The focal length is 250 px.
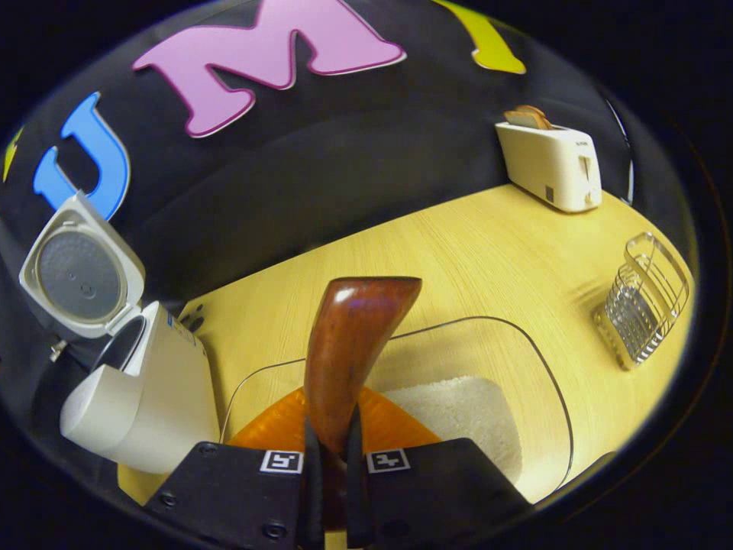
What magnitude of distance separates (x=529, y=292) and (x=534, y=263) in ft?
0.19

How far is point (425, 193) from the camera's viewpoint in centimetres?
48.9

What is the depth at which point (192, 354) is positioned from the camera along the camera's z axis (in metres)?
0.29

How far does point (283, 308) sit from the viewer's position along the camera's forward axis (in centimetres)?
42.5

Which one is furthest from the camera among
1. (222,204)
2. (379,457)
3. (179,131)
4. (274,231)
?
(274,231)

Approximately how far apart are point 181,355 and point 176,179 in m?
0.33

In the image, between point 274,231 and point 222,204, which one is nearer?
point 222,204

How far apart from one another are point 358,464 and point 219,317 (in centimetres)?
53.6

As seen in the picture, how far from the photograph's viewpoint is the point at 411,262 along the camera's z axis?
0.39 m

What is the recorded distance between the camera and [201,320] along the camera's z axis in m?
0.49

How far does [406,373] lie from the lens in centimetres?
23.9

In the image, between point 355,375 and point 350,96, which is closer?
point 355,375

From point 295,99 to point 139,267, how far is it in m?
0.39

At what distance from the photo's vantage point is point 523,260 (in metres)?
0.30

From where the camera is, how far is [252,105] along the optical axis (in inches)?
9.78

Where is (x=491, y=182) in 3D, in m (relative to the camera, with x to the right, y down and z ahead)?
(0.303, -0.243, 0.484)

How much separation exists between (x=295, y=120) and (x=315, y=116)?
34 mm

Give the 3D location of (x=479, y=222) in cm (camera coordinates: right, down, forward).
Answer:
(20.8, -10.6, 40.0)

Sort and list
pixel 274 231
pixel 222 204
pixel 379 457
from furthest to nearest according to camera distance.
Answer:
pixel 274 231 > pixel 222 204 > pixel 379 457

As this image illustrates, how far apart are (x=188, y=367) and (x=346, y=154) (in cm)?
46.5

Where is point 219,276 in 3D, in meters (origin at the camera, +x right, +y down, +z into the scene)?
(-0.345, 0.003, 0.502)

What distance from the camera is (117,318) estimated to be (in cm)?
25.5
